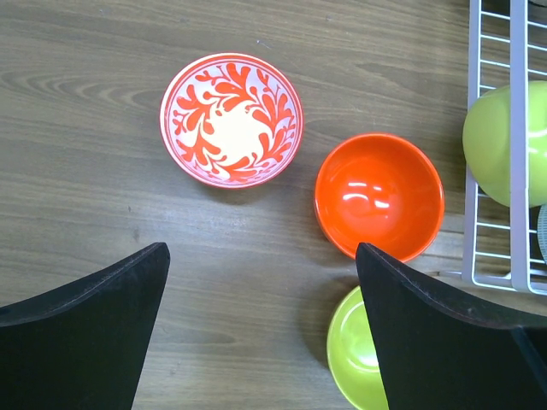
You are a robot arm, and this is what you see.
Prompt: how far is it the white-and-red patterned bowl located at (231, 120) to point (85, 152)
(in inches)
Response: About 5.4 in

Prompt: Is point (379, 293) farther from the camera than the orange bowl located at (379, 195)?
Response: No

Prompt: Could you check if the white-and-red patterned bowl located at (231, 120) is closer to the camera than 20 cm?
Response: No

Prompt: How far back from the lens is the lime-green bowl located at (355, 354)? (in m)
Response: About 0.305 m

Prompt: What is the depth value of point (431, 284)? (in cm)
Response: About 9.4 cm

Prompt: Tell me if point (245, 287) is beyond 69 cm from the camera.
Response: No

